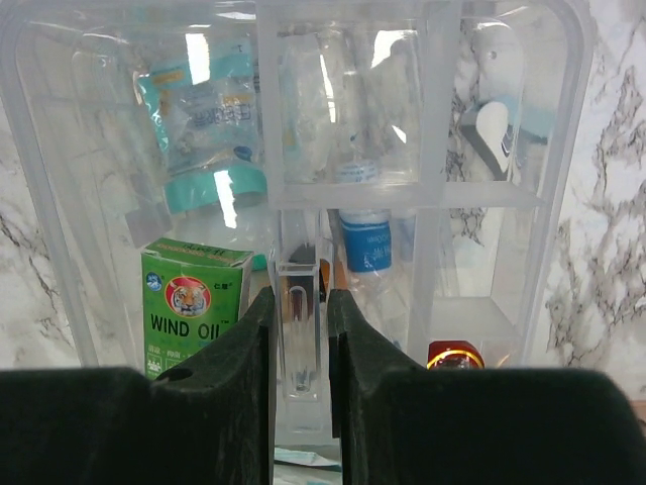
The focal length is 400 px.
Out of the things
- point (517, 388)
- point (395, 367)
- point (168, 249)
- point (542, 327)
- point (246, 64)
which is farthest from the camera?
point (542, 327)

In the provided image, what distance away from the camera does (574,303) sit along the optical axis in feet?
1.094

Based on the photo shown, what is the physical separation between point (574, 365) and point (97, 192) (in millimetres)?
417

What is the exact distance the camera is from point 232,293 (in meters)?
0.129

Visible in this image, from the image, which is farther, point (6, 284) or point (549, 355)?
point (549, 355)

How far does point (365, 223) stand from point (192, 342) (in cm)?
16.0

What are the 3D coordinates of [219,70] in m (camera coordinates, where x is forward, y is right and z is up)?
(0.228, -0.061, 0.100)

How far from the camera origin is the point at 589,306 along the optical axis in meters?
0.335

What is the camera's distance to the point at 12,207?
284mm

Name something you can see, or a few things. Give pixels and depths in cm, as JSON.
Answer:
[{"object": "green Wind Oil box", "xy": [197, 303], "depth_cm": 12.9}]

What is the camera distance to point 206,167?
0.826 ft

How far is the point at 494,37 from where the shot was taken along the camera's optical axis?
273mm

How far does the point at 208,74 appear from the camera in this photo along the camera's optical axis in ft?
0.753

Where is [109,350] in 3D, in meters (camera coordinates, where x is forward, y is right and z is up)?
(0.311, -0.170, -0.083)

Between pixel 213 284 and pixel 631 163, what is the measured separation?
0.333 metres

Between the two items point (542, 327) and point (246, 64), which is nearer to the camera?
point (246, 64)

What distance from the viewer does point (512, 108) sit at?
281 mm

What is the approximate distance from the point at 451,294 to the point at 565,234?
0.334ft
